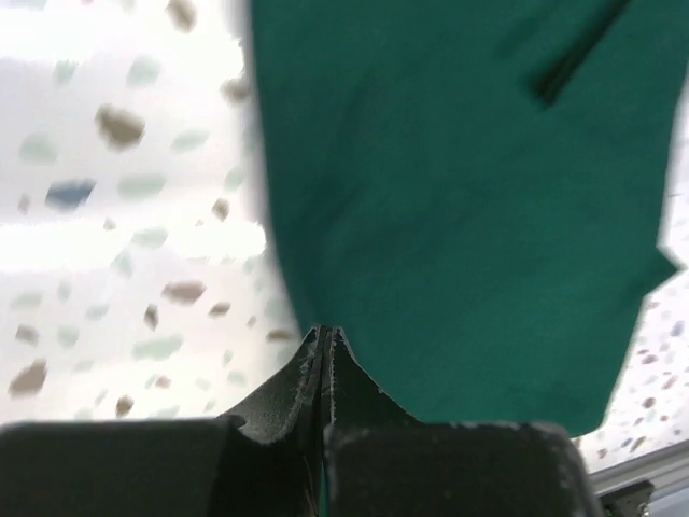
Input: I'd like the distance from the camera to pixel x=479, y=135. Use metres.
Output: approximately 0.252 meters
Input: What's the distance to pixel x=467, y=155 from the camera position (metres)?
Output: approximately 0.254 meters
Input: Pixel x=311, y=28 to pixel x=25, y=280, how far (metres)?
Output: approximately 0.183 meters
